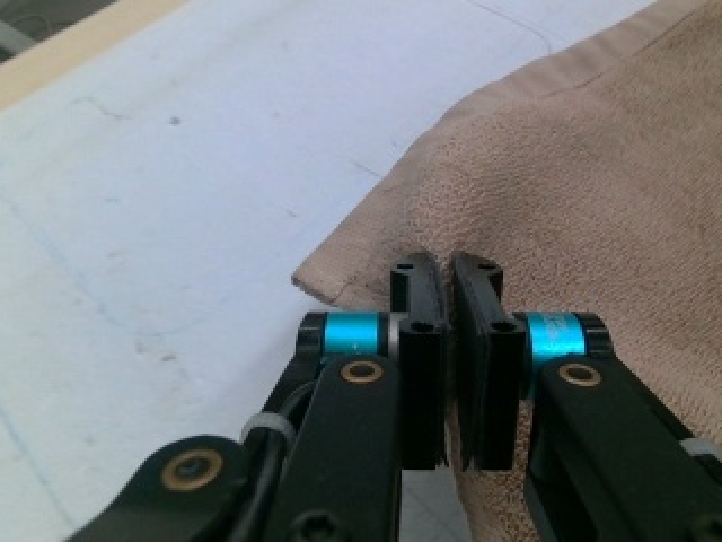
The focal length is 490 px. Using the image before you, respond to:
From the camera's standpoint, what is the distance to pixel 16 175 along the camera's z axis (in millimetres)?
278

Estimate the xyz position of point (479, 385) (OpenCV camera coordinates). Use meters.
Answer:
(0.020, 0.019, 0.081)

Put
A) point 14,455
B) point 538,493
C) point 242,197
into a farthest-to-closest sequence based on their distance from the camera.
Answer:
point 242,197 > point 14,455 > point 538,493

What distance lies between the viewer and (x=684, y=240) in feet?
0.56

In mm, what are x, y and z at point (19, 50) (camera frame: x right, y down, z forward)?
(-931, -602, 1399)

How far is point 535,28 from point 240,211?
208 millimetres

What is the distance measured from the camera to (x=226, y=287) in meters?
0.22

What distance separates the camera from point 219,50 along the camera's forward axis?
314 millimetres

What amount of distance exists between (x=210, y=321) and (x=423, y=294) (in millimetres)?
146

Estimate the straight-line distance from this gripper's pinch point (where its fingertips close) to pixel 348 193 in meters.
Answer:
0.14

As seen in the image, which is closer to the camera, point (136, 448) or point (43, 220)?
point (136, 448)

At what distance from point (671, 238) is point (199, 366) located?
191 millimetres

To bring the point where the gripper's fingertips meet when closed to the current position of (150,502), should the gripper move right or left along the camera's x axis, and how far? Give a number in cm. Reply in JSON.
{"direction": "left", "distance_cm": 4.0}

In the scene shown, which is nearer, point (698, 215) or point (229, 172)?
point (698, 215)

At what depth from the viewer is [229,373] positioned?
203 millimetres

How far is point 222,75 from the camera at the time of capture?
0.30 metres

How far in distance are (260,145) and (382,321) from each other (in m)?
0.20

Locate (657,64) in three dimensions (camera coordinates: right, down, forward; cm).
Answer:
(12.4, -8.7, 19.6)

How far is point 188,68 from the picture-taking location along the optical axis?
12.13 inches

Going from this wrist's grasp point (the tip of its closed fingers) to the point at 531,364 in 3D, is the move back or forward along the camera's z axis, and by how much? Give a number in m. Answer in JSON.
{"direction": "back", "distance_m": 0.033}

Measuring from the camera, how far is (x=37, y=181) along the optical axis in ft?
0.90

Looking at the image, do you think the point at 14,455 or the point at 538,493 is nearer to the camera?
the point at 538,493

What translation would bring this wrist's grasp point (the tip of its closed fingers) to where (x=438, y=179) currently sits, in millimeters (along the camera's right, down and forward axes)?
(7, -36, 39)

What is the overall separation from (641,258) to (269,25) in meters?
0.27

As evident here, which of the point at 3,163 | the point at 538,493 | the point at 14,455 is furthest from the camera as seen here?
the point at 3,163

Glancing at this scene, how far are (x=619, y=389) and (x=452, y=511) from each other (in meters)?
0.12

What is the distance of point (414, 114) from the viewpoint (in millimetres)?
265
